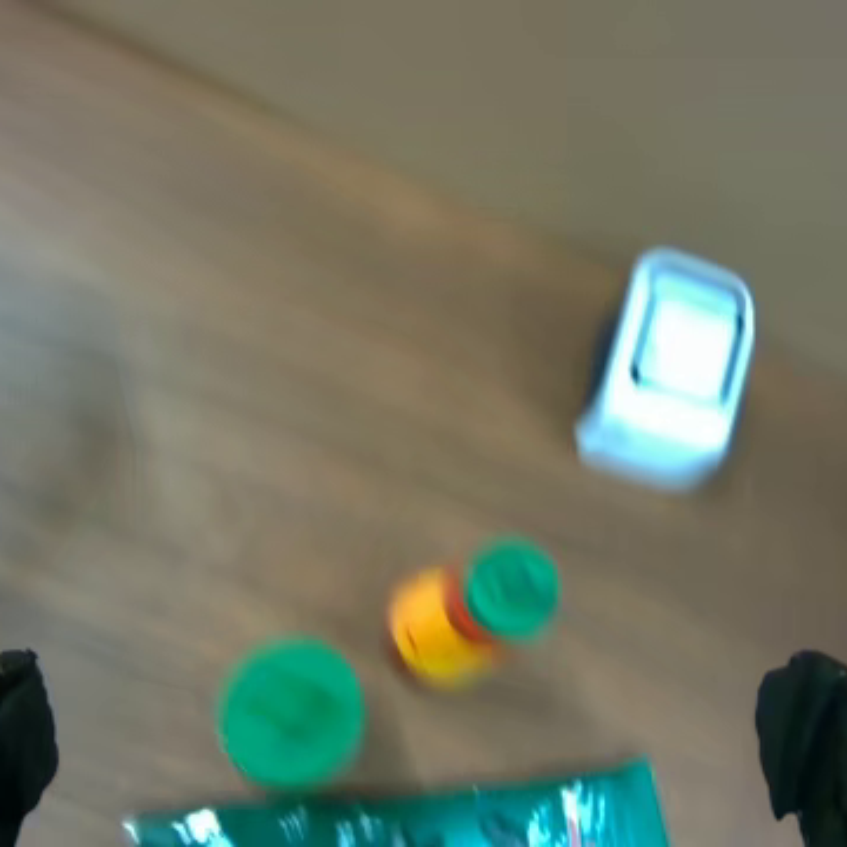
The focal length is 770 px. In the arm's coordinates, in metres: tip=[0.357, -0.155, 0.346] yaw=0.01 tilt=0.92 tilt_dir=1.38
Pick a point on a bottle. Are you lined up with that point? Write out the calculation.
Bottle: pixel (471, 610)
Where the gripper would land if it went straight down: (253, 757)
Gap right in the picture ≈ 0.082 m
Gap up in the picture ≈ 0.057 m
Picture right, in the arm's axes = (cos(yaw), sin(yaw)) = (cos(0.01), sin(0.01)) = (1.000, 0.010)
Picture up, in the arm's axes = (-sin(yaw), cos(yaw)) = (-0.010, 1.000)
Move = gap right · picture right + gap up · picture up = 0.082 · (1.000, 0.010) + 0.057 · (-0.010, 1.000) = (0.081, 0.058) m
Target = tip + move = (0.357, -0.155) + (0.081, 0.058) = (0.438, -0.097) m
Length of the move = √(0.081² + 0.058²) = 0.100 m
Lined up (within 0.02 m)? 0.100 ≥ 0.02, so no
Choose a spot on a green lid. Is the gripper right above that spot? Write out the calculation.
Green lid: pixel (292, 702)
Where the gripper would land if it went straight down: (253, 757)
Gap right in the picture ≈ 0.016 m
Gap up in the picture ≈ 0.024 m
Picture right, in the arm's axes = (cos(yaw), sin(yaw)) = (cos(0.01), sin(0.01)) = (1.000, 0.010)
Picture up, in the arm's axes = (-sin(yaw), cos(yaw)) = (-0.010, 1.000)
Move = gap right · picture right + gap up · picture up = 0.016 · (1.000, 0.010) + 0.024 · (-0.010, 1.000) = (0.016, 0.024) m
Target = tip + move = (0.357, -0.155) + (0.016, 0.024) = (0.373, -0.131) m
Length of the move = √(0.016² + 0.024²) = 0.029 m
Lined up (within 0.02 m)? 0.029 ≥ 0.02, so no
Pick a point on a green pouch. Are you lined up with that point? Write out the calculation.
Green pouch: pixel (591, 810)
Where the gripper would land if it went straight down: (253, 757)
Gap right in the picture ≈ 0.195 m
Gap up in the picture ≈ -0.024 m
Picture right, in the arm's axes = (cos(yaw), sin(yaw)) = (cos(0.01), sin(0.01)) = (1.000, 0.010)
Picture up, in the arm's axes = (-sin(yaw), cos(yaw)) = (-0.010, 1.000)
Move = gap right · picture right + gap up · picture up = 0.195 · (1.000, 0.010) + (-0.024) · (-0.010, 1.000) = (0.195, -0.022) m
Target = tip + move = (0.357, -0.155) + (0.195, -0.022) = (0.552, -0.177) m
Length of the move = √(0.195² + (-0.022)²) = 0.196 m
Lined up (within 0.02 m)? 0.196 ≥ 0.02, so no
